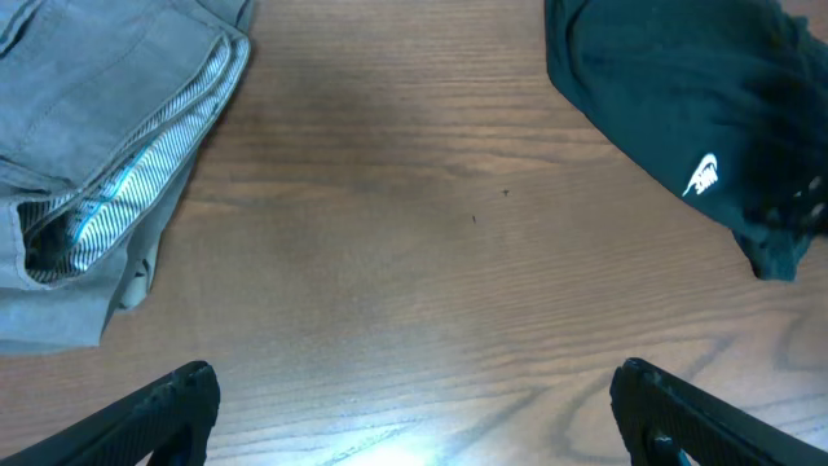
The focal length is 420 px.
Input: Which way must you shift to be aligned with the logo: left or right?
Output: Right
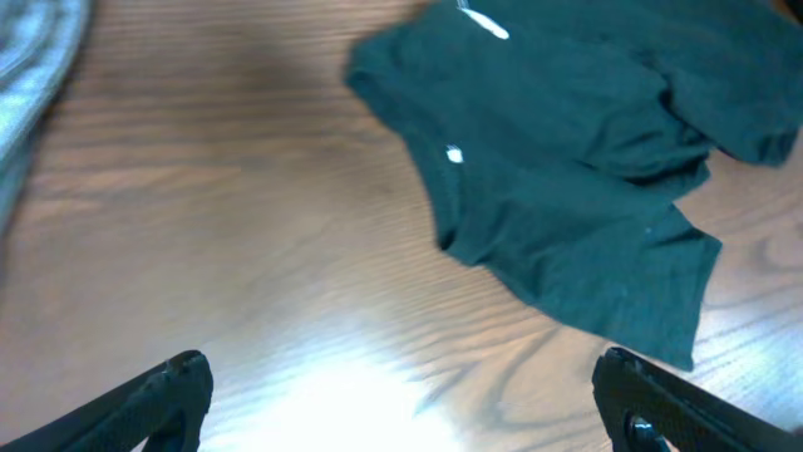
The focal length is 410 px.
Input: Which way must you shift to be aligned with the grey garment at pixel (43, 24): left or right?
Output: Left
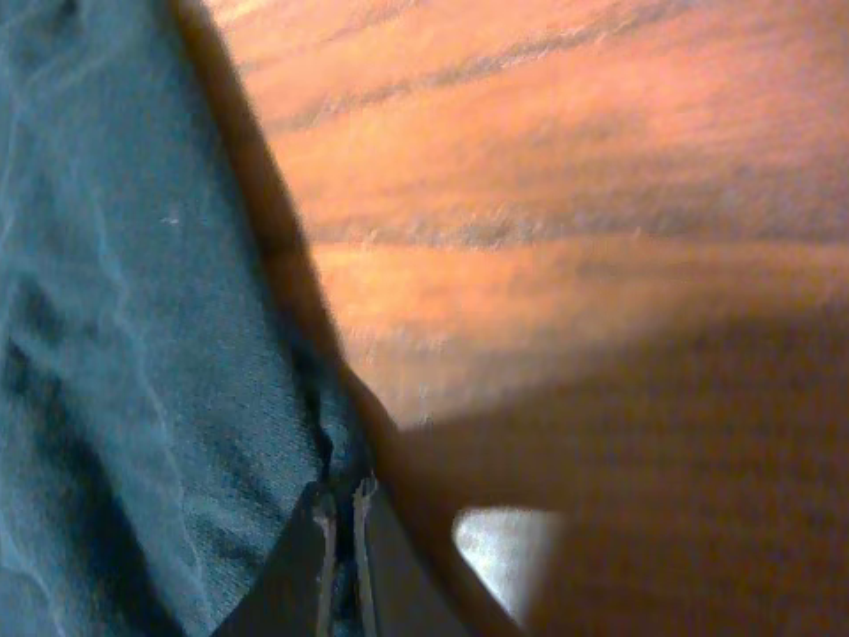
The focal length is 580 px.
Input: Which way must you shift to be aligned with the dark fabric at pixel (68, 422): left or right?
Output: Left
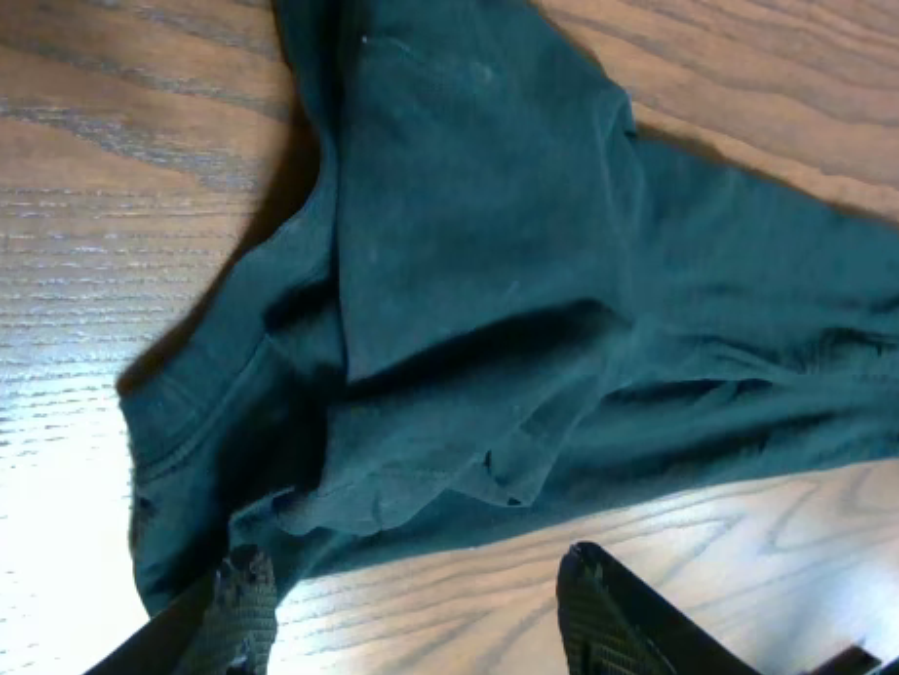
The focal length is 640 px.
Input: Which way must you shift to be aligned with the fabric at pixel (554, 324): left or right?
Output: Right
